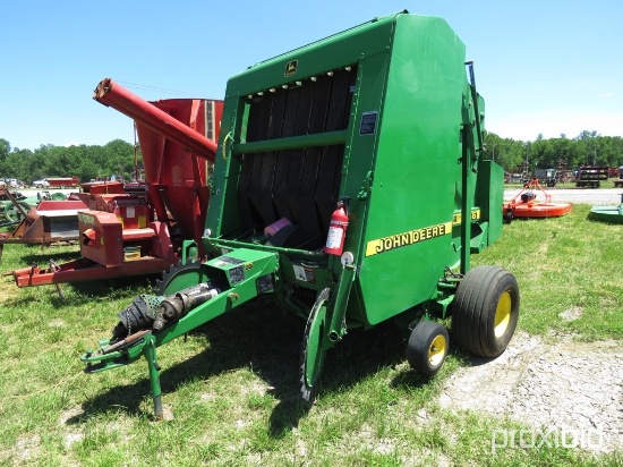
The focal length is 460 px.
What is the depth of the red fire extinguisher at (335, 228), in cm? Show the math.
Edge pixels: (342, 200), (332, 255)
Real span ≈ 36.6 cm
Apparent span = √((342 - 332)² + (255 - 200)²) = 56 px
Depth = focal length × real span / apparent span = 460 × 36.6 / 56 = 300.6 cm
